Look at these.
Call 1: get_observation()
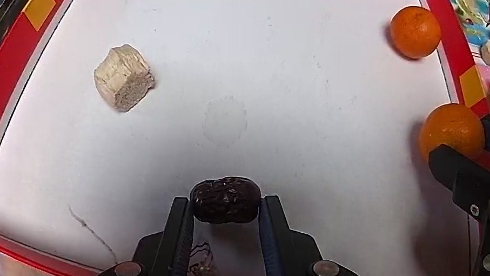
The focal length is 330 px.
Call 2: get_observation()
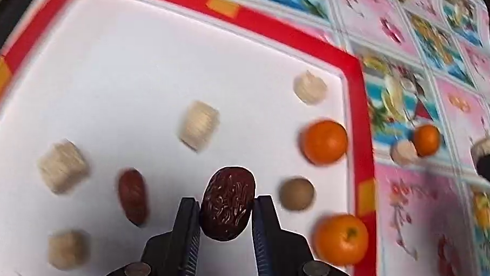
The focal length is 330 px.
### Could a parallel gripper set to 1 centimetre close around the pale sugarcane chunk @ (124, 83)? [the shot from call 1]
No

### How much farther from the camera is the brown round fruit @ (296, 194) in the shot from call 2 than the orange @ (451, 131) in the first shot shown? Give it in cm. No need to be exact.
6 centimetres

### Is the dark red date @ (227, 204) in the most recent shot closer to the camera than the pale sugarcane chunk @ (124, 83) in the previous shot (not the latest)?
Yes

